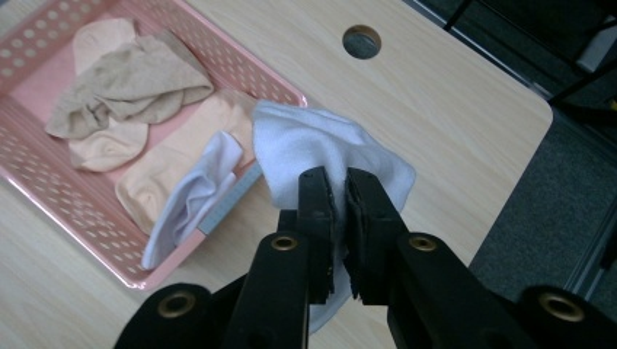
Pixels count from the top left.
[request] I wonder if the beige-brown sock at (131, 83) is further away from the camera than the white sock at (192, 192). (Y/N)
[reply] Y
[request] From where this photo was taken, how far away is the surface at (261, 198) in centimeters?
[reply] 34.3 cm
[request] Depth of the surface at (552, 50) from the viewer in centimeters?
[reply] 100.7 cm
[request] What's the z-distance of the surface at (16, 37) from the camera in centimeters?
[reply] 31.7 cm
[request] How far is the beige-brown sock at (131, 83) away from the white sock at (192, 192) in centimeters?
[reply] 15.1 cm
[request] I need to know: is the surface at (466, 58) over 20 cm from the camera? (Y/N)
[reply] Y
[request] Which is closer: the surface at (435, 224), the surface at (520, 223)?
[reply] the surface at (435, 224)
